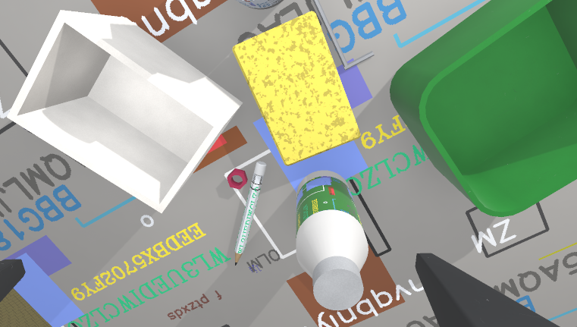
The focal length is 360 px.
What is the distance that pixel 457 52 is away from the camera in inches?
9.05

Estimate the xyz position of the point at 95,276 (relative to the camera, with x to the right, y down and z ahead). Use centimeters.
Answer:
(-20.0, 11.7, 37.7)

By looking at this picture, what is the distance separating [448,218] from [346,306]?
0.589 feet

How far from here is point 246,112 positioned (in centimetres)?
31.4

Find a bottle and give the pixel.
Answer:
[330, 240]

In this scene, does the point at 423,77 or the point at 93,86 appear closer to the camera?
the point at 423,77

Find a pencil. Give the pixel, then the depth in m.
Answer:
(249, 209), 0.336 m

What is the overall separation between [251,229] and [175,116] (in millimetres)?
129

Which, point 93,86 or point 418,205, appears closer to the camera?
point 93,86

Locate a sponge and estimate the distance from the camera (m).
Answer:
(297, 89), 0.281 m

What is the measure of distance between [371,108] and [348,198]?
84mm

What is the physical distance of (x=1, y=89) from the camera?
314mm

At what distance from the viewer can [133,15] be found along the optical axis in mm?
290

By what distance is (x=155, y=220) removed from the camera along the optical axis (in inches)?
13.89

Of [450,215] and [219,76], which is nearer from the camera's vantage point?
[219,76]

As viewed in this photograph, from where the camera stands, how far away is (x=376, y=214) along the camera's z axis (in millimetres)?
344

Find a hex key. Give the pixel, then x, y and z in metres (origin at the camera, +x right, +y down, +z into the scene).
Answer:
[333,36], at (0.037, -0.104, 0.287)

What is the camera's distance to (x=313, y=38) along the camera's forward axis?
0.268 metres

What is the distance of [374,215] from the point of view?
1.132ft

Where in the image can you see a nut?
(235,183)

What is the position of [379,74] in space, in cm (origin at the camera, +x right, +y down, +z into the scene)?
(7.8, -7.6, 30.0)

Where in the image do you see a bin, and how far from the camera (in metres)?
(122,105), 0.312 metres

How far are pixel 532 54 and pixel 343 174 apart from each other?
0.187 metres
